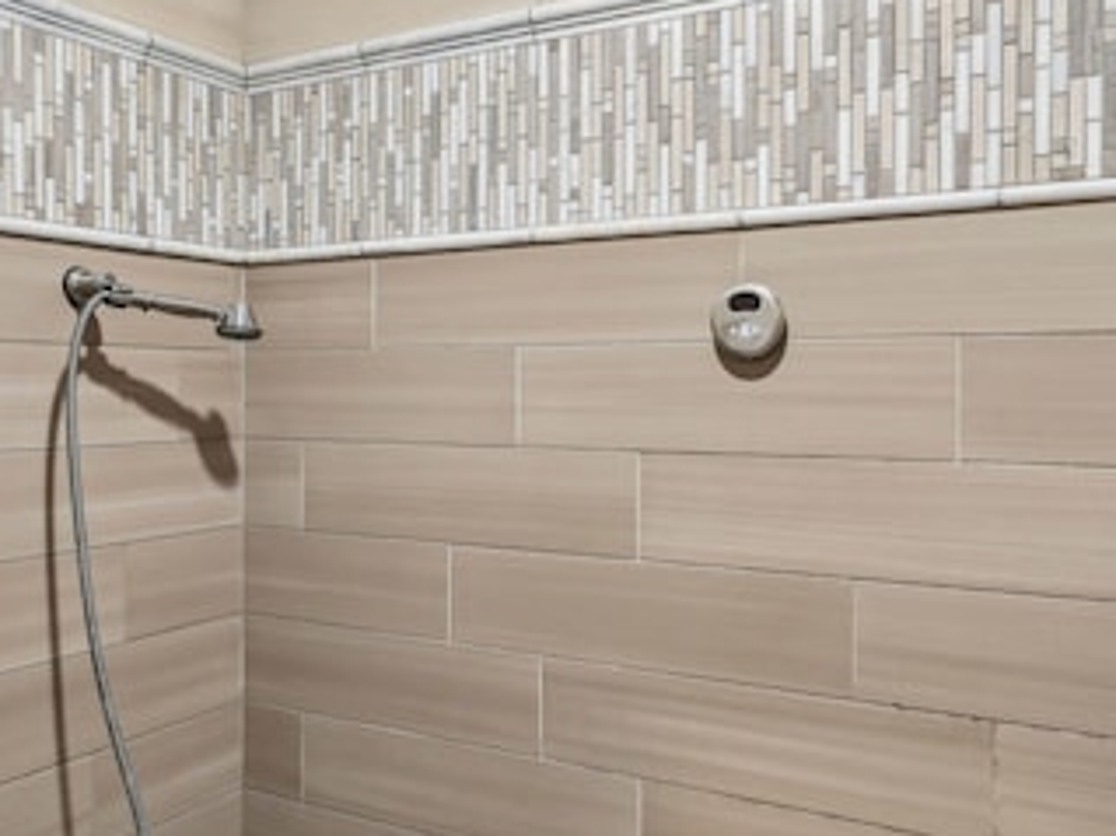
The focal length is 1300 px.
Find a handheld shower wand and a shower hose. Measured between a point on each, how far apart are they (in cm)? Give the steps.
Handheld shower wand: pixel (159, 302), depth ≈ 140.9 cm
Shower hose: pixel (110, 718), depth ≈ 134.1 cm
Gap in the image plane ≈ 43.7 cm
Depth gap = 140.9 - 134.1 = 6.8 cm
Total distance = sqrt(gap in the image plane^2 + depth gap^2) = sqrt(43.7^2 + 6.8^2) = 44.2 cm
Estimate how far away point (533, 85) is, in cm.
140.9
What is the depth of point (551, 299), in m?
1.396
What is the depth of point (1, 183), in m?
1.330
